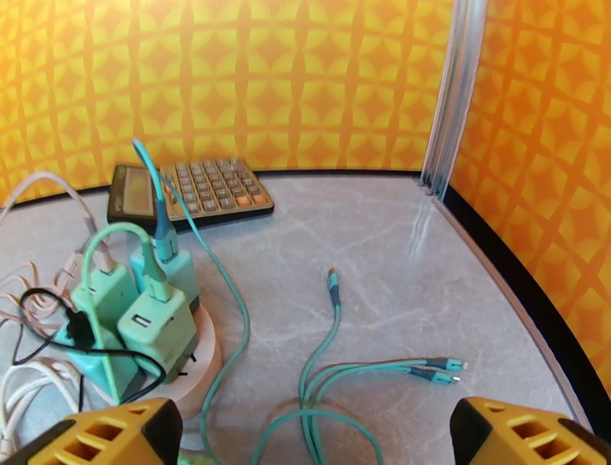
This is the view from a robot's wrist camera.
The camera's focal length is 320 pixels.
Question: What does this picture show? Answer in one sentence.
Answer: It shows a grey marbled tabletop with a cluster of teal and green charging adapters, several tangled cables and a calculator, seen between two yellow gripper fingers.

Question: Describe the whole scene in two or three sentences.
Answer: A grey marbled surface stands in front of yellow and orange patterned panels, with a metal strip where the panels meet. On the left, teal and green charger blocks sit together with green, black, white and pale pink cables, and a calculator lies behind them. A teal cable that splits into several connectors lies in the middle, and yellow gripper fingers show at the bottom corners.

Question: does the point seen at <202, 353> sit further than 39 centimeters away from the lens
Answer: no

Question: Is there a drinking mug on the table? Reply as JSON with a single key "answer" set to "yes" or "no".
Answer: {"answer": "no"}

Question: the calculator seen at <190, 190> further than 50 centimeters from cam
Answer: no

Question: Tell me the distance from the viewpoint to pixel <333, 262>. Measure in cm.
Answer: That's 30.5 centimeters.

